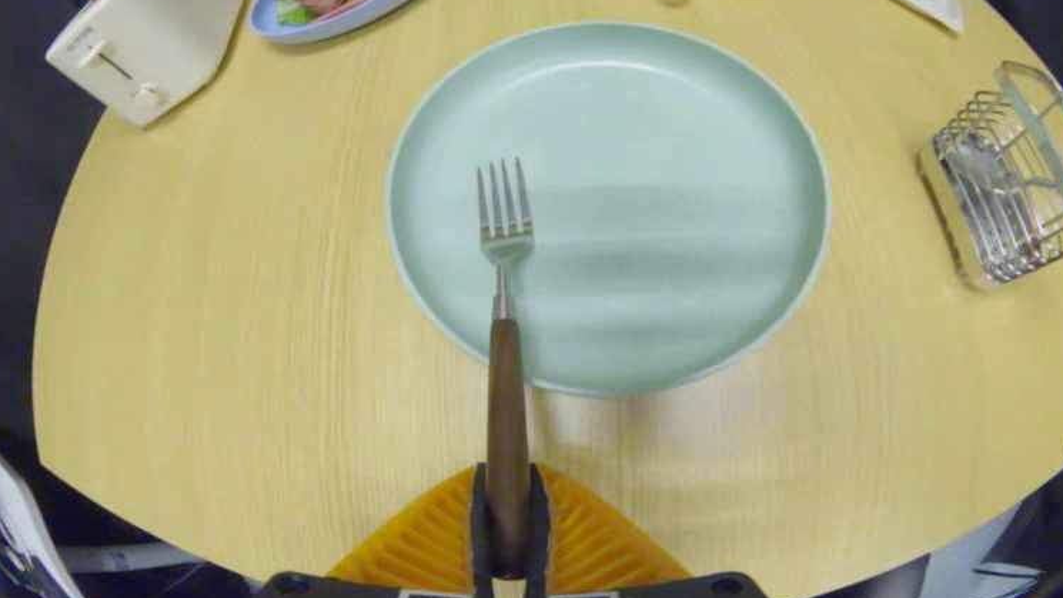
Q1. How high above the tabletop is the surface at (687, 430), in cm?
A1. 0.0

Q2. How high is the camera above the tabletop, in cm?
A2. 19.3

